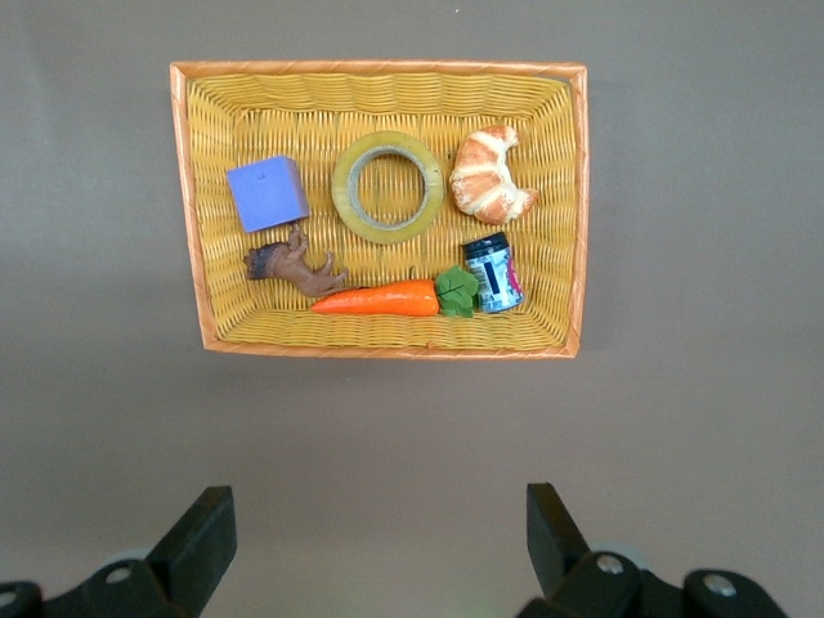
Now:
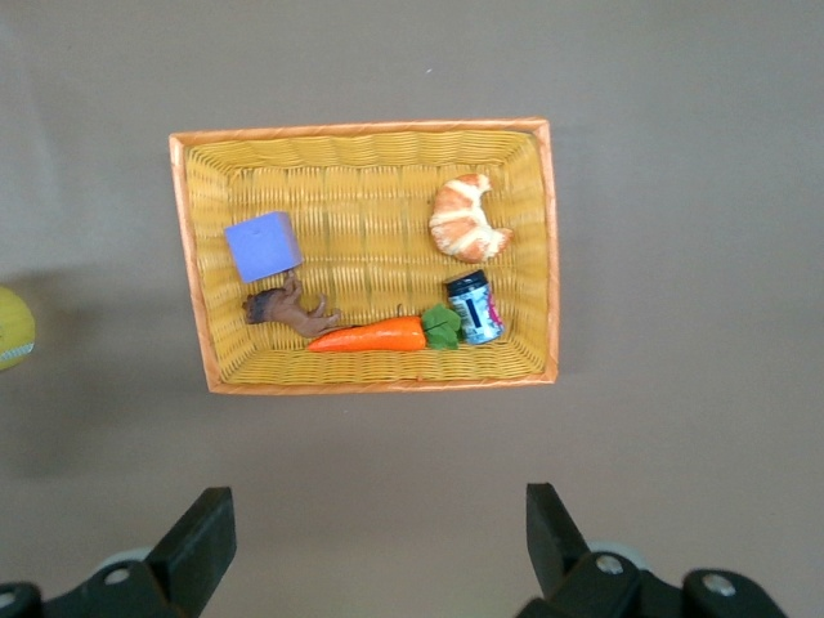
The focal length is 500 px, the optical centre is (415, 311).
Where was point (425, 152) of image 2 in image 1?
[448, 99]
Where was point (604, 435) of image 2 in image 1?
[623, 418]
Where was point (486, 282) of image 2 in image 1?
[506, 245]
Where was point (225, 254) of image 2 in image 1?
[227, 201]
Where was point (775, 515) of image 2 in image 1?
[799, 511]
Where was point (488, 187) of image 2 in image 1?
[515, 141]
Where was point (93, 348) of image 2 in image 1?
[83, 298]
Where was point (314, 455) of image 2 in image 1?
[314, 423]
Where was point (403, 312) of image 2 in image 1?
[415, 275]
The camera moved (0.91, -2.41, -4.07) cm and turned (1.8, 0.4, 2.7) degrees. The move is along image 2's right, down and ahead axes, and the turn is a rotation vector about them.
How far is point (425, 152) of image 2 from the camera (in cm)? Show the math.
In image 1: (448, 99)
Lens distortion: small
Without the rotation = (448, 99) rotated by (-1.8, -0.4, -2.7) degrees = (435, 116)
Disparity in y = 116 - 152 = -36 px
Pixels from centre = 116 - 311 = -195 px
Depth = (focal length * move down - pixels from centre * move ahead) / disparity = (500 * (-2.41) - (-195) * (-4.07)) / (-36) = (-1205 - 793.65) / (-36) = -1998.65 / (-36) = 55.5 cm
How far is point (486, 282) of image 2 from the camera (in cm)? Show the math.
In image 1: (506, 245)
Lens distortion: small
Without the rotation = (506, 245) rotated by (-1.8, -0.4, -2.7) degrees = (499, 257)
Disparity in y = 257 - 282 = -25 px
Pixels from centre = 257 - 311 = -54 px
Depth = (focal length * move down - pixels from centre * move ahead) / disparity = (500 * (-2.41) - (-54) * (-4.07)) / (-25) = (-1205 - 219.78) / (-25) = -1424.78 / (-25) = 57.0 cm
